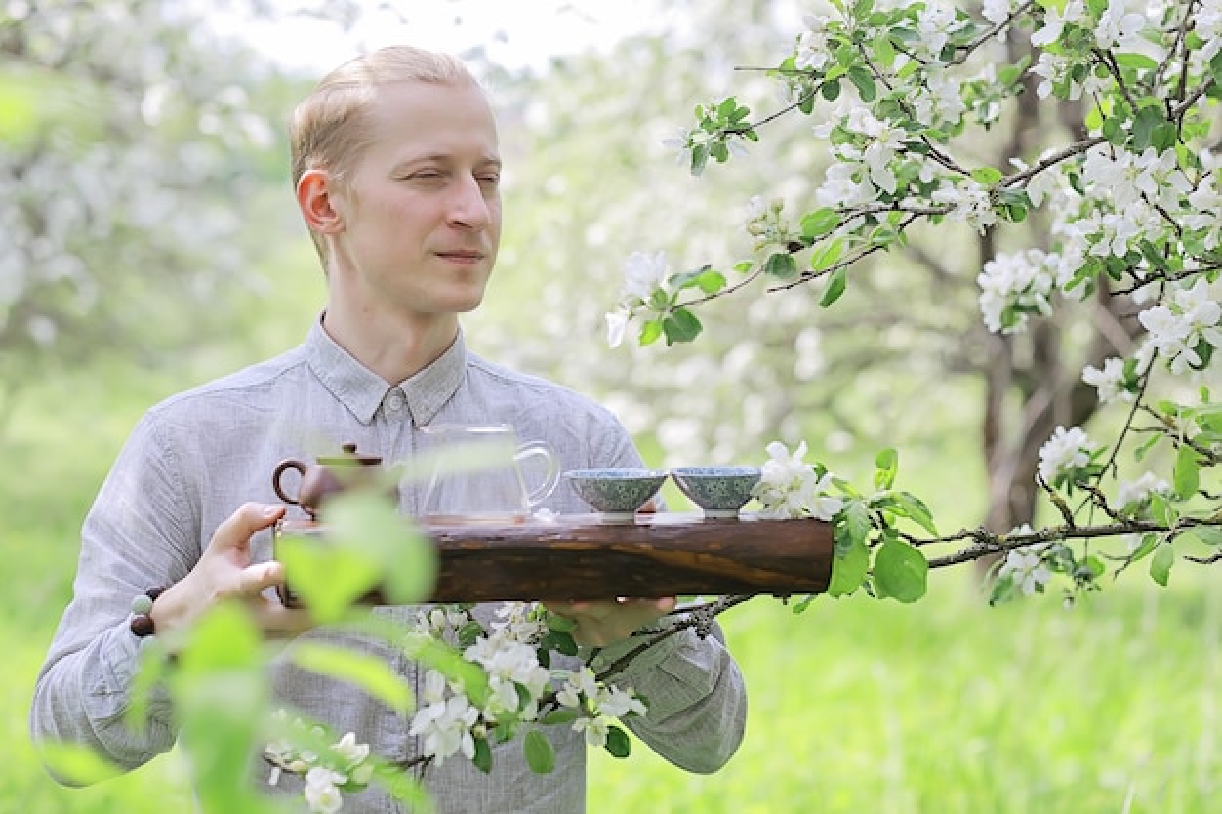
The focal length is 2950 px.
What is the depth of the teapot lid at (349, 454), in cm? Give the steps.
Opposite edges: (316, 459), (382, 459)
Physical span ≈ 4.3 cm
Span in pixels = 382 − 316 = 66 px
Distance = focal length × physical span ÷ span in pixels = 2950 × 4.3 ÷ 66 = 192.2 cm
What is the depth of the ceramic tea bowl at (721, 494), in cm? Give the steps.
Opposite edges: (671, 478), (761, 476)
Physical span ≈ 6.0 cm
Span in pixels = √((761 − 671)² + (478 − 476)²) = 90 px
Distance = focal length × physical span ÷ span in pixels = 2950 × 6.0 ÷ 90 = 196.7 cm
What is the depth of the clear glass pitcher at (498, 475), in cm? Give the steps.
Opposite edges: (430, 470), (561, 472)
Physical span ≈ 9.0 cm
Span in pixels = √((561 − 430)² + (472 − 470)²) = 131 px
Distance = focal length × physical span ÷ span in pixels = 2950 × 9.0 ÷ 131 = 202.7 cm
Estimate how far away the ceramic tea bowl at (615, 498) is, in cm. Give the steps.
Opposite edges: (564, 475), (667, 475)
Physical span ≈ 6.9 cm
Span in pixels = 667 − 564 = 103 px
Distance = focal length × physical span ÷ span in pixels = 2950 × 6.9 ÷ 103 = 197.6 cm
